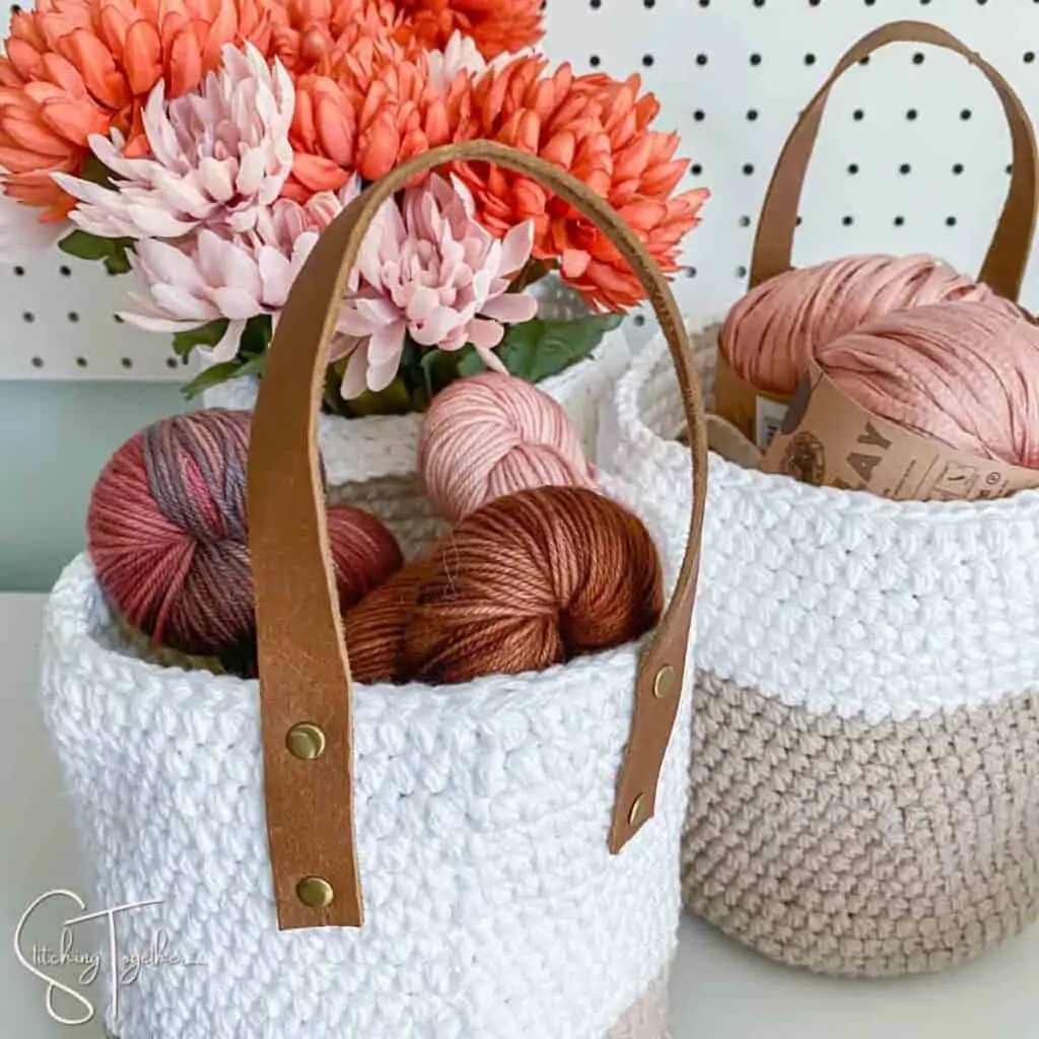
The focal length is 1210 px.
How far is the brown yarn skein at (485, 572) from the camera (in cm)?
37.4
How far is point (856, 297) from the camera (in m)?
0.535
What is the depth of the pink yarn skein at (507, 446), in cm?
46.2
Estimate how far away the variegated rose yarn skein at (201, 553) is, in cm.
40.5
